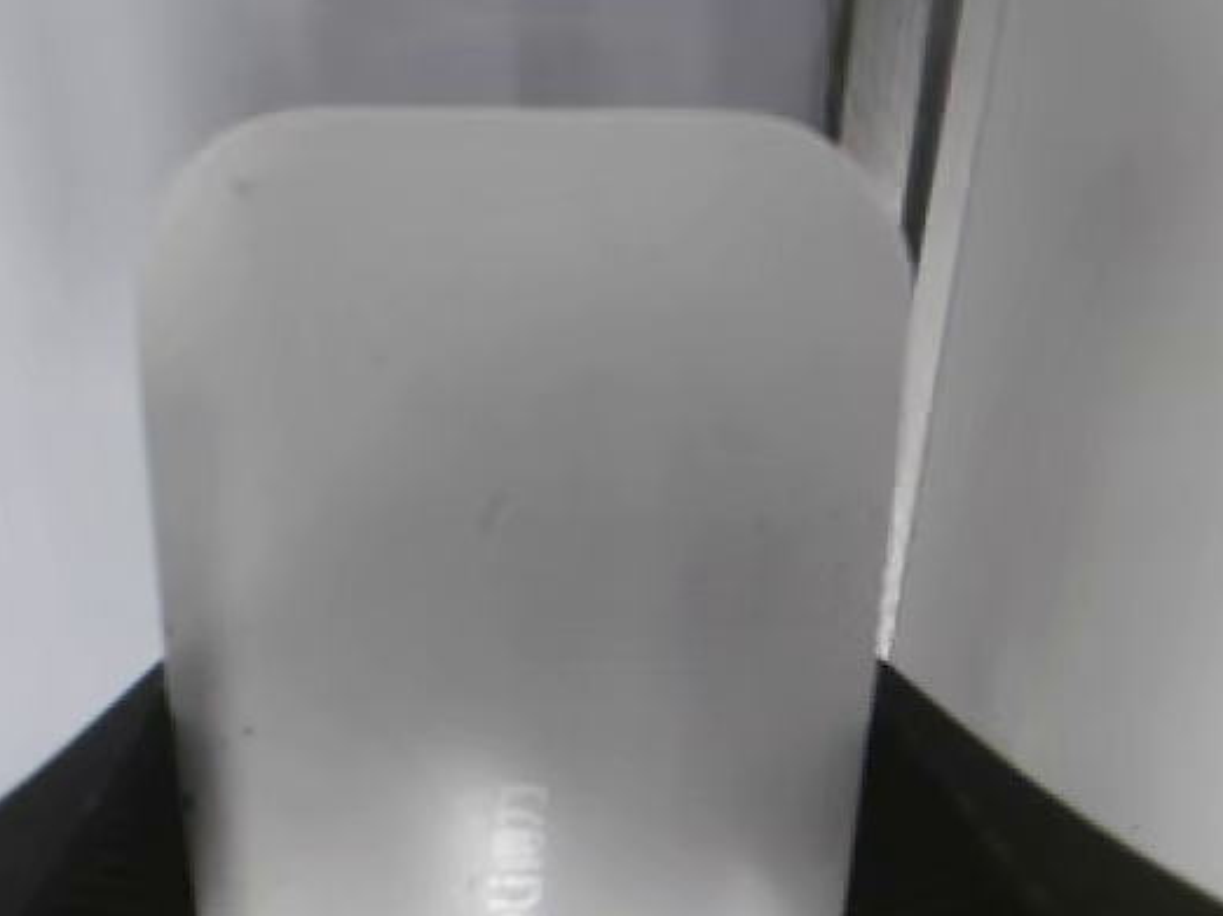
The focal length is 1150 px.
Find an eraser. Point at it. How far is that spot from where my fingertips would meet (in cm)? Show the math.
Where the fingertips would meet: pixel (514, 723), depth ≈ 12.1 cm
Eraser: pixel (516, 596), depth ≈ 9.8 cm
Ahead = object depth - fingertip depth = 9.8 - 12.1 = -2.3 cm
Right of the fingertips ≈ 0.0 cm
Down from the fingertips ≈ -1.6 cm
Total distance = √(ahead² + right² + down²) = √((-2.3)² + 0.0² + (-1.6)²) = 2.8 cm
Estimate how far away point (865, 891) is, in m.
0.102
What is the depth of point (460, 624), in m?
0.099
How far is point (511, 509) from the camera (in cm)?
9.6
